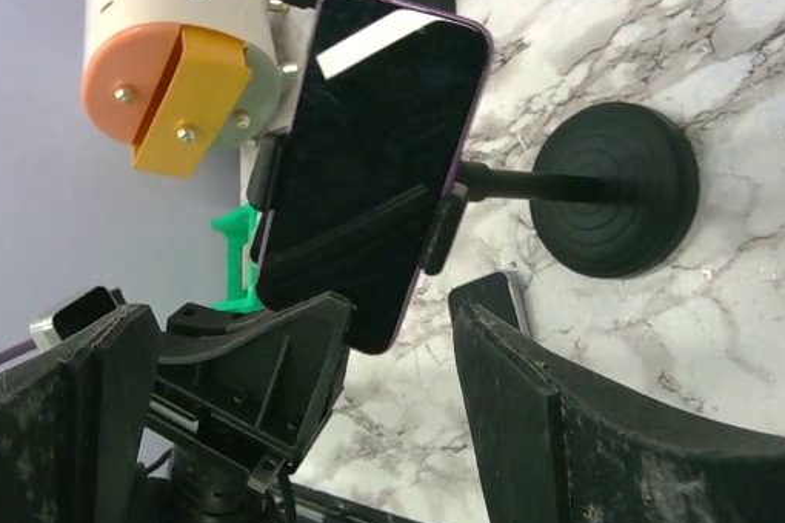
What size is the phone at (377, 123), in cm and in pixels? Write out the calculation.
Actual size ~ 12.1 cm
Opposite edges: (328, 290), (412, 5)
Size in pixels = sqrt((412 - 328)**2 + (290 - 5)**2) = 297 px
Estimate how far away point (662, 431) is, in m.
0.072
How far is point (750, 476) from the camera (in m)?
0.045
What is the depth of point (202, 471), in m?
0.316
